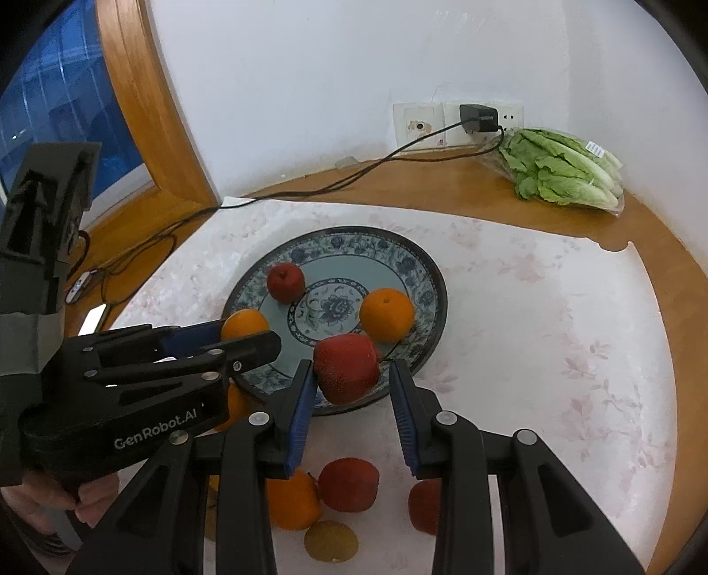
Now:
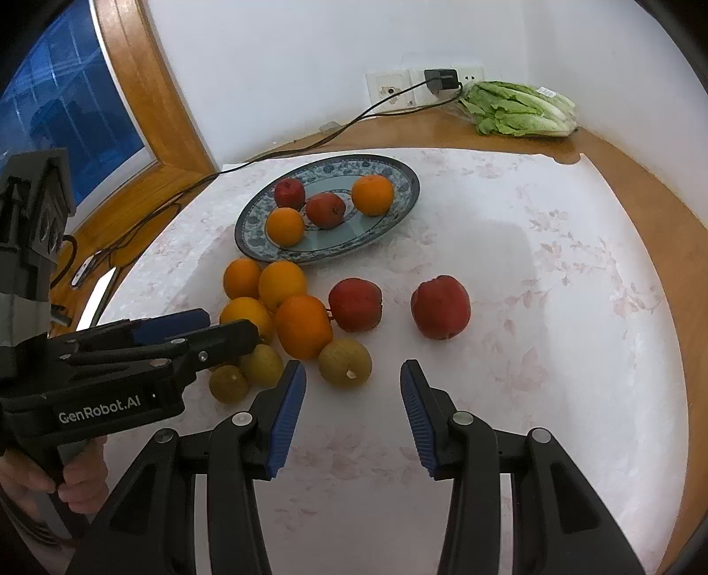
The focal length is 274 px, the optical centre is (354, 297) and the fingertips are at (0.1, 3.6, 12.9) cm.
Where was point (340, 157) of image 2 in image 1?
[353, 228]
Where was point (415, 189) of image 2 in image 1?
[441, 307]
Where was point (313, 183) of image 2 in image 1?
[317, 260]
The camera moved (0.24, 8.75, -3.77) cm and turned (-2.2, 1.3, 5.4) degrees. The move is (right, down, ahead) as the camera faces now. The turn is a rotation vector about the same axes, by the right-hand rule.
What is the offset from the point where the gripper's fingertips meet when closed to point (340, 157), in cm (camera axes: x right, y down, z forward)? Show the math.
In image 1: (353, 228)
Lens distortion: too large to triangulate
Depth by eye ~ 28.8 cm
Right of the camera ~ -1.6 cm
Down from the camera ~ -16.2 cm
Offset = (right, down, depth) - fingertips = (-1.6, -16.2, 28.8) - (0.1, 3.6, 12.9) = (-1.7, -19.8, 15.9) cm
Would the fingertips close on that exact spot? no
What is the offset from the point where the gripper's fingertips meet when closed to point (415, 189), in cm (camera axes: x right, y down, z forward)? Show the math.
In image 1: (441, 307)
Lens distortion: too large to triangulate
Depth by eye ~ 21.3 cm
Right of the camera ~ 5.1 cm
Down from the camera ~ -9.1 cm
Offset = (right, down, depth) - fingertips = (5.1, -9.1, 21.3) - (0.1, 3.6, 12.9) = (5.0, -12.7, 8.4) cm
Would the fingertips close on that exact spot? no
